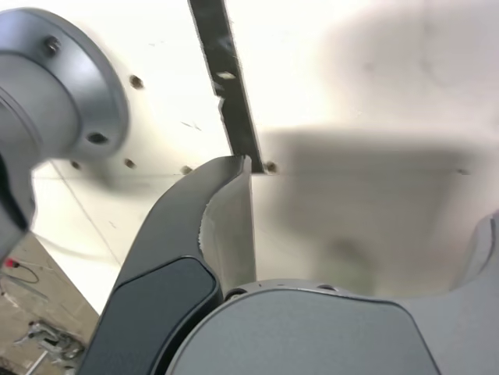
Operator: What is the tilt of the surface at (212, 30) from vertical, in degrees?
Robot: 89
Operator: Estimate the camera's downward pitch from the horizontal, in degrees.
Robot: 50
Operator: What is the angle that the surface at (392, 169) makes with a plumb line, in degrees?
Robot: 90
